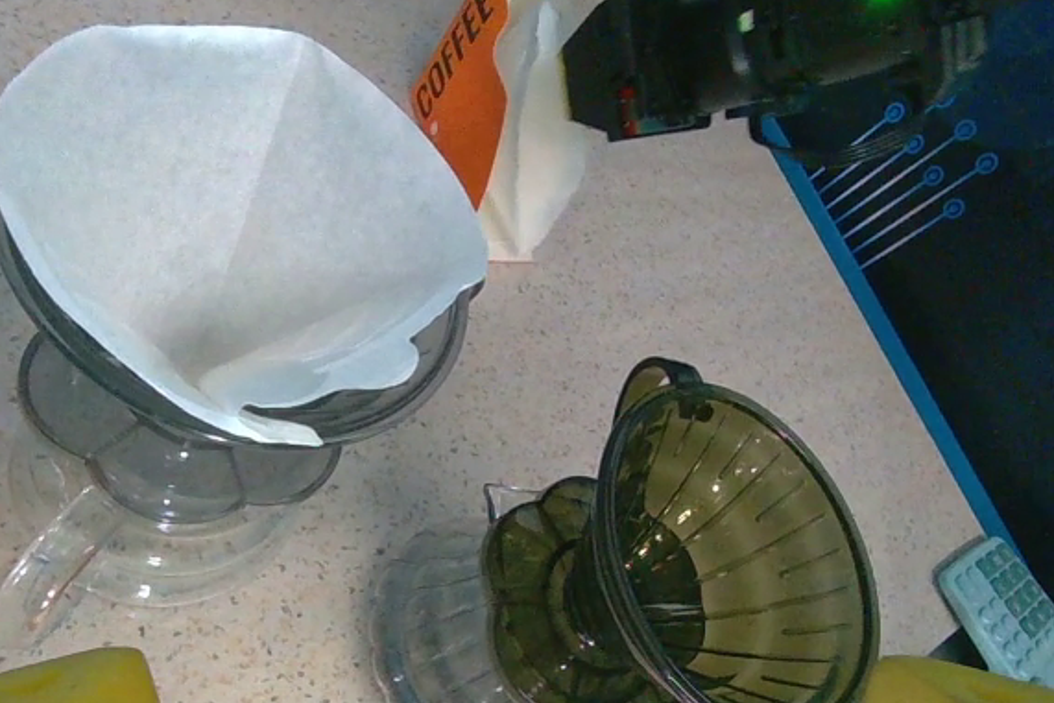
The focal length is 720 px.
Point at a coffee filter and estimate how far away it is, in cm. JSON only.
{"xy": [218, 209], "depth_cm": 19.0}
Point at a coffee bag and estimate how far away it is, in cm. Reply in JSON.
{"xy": [497, 117], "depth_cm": 40.0}
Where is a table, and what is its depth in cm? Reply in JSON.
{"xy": [682, 301], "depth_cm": 53.4}
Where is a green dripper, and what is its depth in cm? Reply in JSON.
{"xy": [739, 560], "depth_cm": 24.9}
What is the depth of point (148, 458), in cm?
20.0
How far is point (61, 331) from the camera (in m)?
0.132
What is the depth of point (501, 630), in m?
0.239
